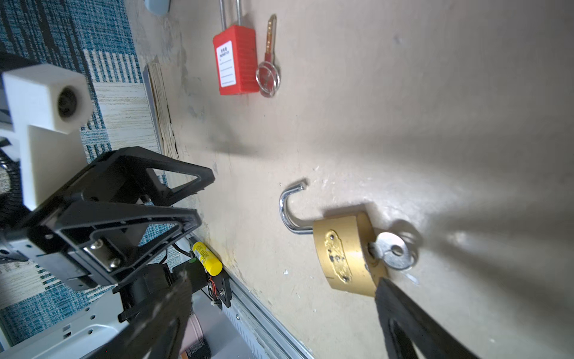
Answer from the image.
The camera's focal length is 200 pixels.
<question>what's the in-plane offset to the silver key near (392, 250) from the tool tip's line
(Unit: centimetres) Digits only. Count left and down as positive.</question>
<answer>(-6.3, -0.1)</answer>
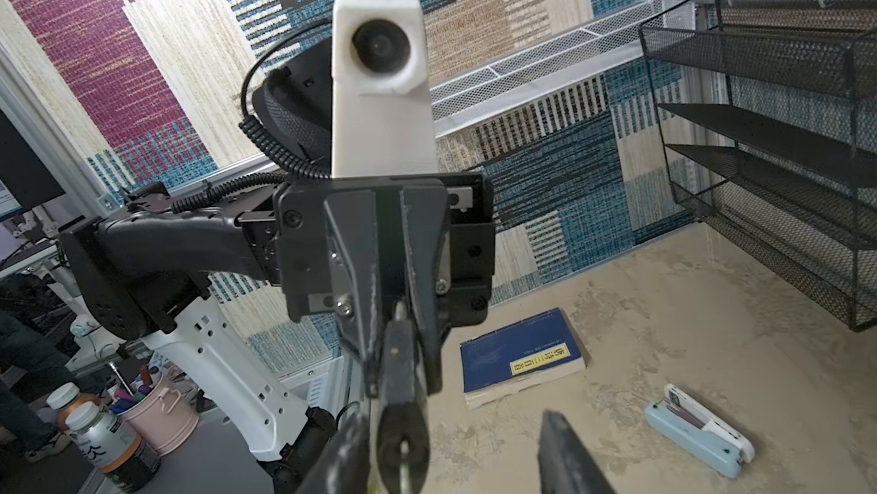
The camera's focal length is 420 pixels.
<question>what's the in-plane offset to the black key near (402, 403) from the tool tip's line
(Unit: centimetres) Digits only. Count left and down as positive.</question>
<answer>(+1.1, -0.7)</answer>
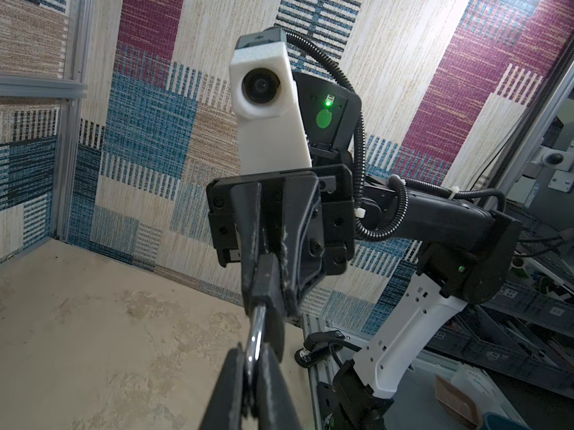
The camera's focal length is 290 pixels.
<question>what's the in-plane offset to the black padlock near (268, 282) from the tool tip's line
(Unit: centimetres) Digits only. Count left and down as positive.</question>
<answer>(-0.8, -0.7)</answer>
